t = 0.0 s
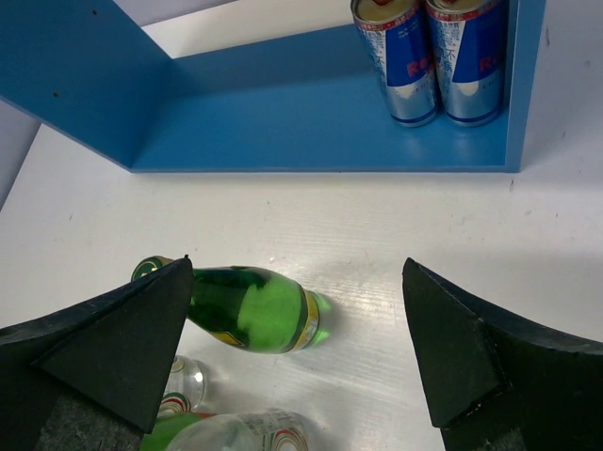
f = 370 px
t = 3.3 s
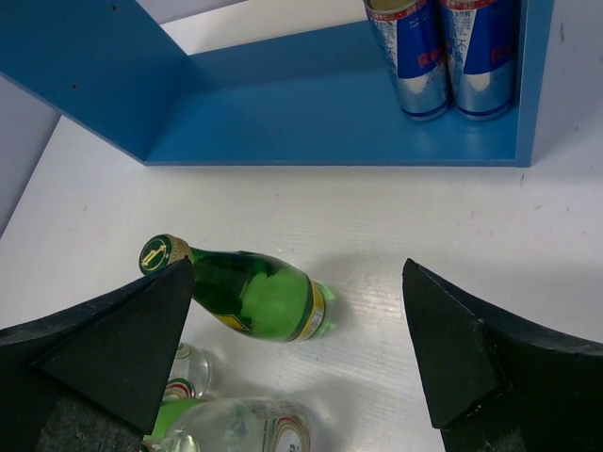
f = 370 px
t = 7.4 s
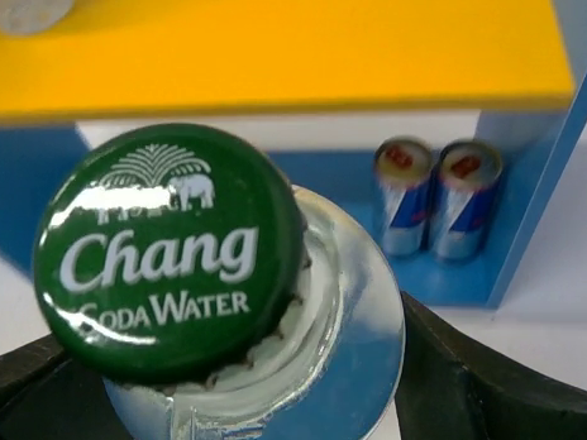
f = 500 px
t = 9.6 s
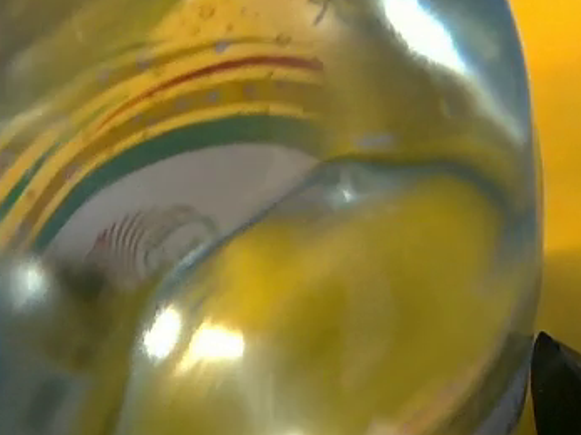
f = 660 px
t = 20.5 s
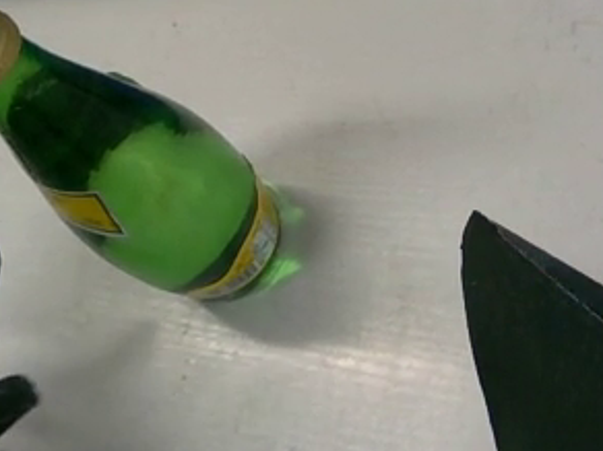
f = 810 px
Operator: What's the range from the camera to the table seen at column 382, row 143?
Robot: Approx. 36.7 cm
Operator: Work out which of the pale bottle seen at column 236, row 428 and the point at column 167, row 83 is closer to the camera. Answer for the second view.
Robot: The pale bottle seen at column 236, row 428
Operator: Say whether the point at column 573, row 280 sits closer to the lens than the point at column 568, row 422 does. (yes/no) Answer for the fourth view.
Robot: No
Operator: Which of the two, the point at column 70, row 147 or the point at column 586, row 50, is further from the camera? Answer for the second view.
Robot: The point at column 70, row 147
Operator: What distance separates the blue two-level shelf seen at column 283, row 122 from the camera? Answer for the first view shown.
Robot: Approx. 44.6 cm
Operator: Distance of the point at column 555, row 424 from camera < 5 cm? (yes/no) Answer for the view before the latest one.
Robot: No
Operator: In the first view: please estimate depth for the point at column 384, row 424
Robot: Approx. 29.8 cm
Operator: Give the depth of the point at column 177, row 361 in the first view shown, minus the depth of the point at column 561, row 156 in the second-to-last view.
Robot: 20.0 cm
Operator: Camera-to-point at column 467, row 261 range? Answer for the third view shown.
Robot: Approx. 49.5 cm
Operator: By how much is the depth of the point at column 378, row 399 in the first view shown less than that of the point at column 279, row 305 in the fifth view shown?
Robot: 5.3 cm
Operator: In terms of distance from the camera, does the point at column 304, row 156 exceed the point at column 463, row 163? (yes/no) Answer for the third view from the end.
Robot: Yes
